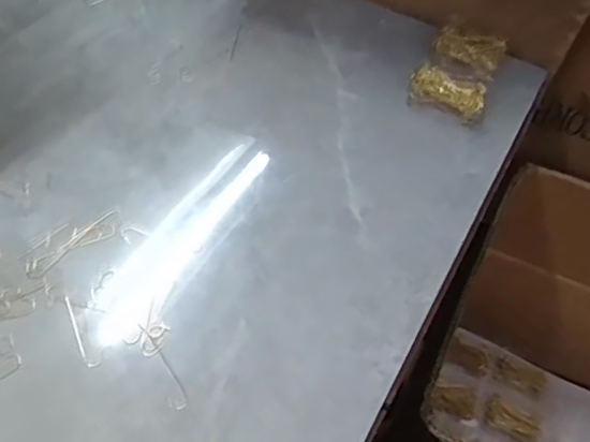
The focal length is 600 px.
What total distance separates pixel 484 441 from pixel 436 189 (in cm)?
47.7

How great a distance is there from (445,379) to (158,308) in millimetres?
581

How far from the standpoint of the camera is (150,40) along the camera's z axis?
0.624 meters

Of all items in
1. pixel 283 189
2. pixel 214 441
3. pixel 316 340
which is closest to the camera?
pixel 214 441

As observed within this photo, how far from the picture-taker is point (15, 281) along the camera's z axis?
0.437 m

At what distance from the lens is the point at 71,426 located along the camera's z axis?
1.244ft

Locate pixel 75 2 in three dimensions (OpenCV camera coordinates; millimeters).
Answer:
(-236, -235, 650)

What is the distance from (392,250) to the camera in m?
0.482

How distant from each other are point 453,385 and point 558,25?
0.507 meters

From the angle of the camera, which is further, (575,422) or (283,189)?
(575,422)

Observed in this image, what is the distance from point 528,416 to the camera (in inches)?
34.18

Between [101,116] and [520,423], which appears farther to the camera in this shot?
[520,423]

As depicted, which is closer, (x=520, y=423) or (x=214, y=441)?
(x=214, y=441)

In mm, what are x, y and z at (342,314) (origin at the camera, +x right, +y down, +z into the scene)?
(35, 69, 444)

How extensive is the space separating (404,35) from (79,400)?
1.563 feet

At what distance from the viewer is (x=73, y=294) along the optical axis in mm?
436

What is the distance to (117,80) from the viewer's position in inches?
22.80

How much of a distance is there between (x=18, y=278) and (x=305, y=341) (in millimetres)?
213

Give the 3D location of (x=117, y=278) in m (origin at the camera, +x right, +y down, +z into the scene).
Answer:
(-0.132, 0.043, 0.449)

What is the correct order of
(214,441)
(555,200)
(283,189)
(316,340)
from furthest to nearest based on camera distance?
(555,200)
(283,189)
(316,340)
(214,441)

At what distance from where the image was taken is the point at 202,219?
1.591ft

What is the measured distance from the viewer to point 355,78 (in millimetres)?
615

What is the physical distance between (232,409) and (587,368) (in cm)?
66.6
